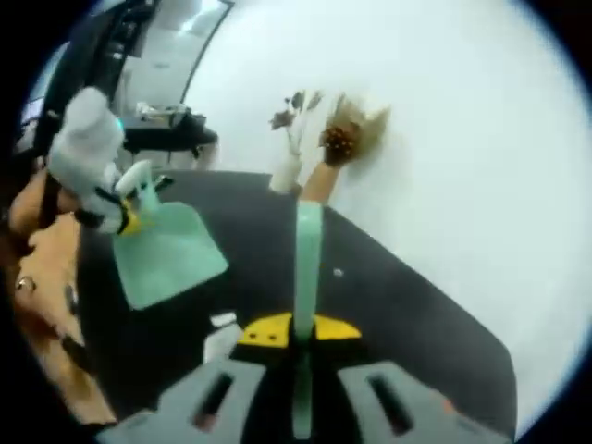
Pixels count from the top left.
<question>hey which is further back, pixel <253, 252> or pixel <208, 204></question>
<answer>That would be pixel <208, 204>.</answer>
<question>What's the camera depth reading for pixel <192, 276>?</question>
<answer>21.2 centimetres.</answer>
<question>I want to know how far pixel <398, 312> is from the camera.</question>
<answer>About 30.8 centimetres.</answer>
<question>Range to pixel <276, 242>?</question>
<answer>Its depth is about 35.5 centimetres.</answer>
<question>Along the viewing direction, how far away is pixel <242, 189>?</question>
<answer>Estimated at 50.3 centimetres.</answer>
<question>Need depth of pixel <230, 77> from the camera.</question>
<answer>Close to 97.3 centimetres.</answer>
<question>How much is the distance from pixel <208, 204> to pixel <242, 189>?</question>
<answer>~15.0 centimetres</answer>
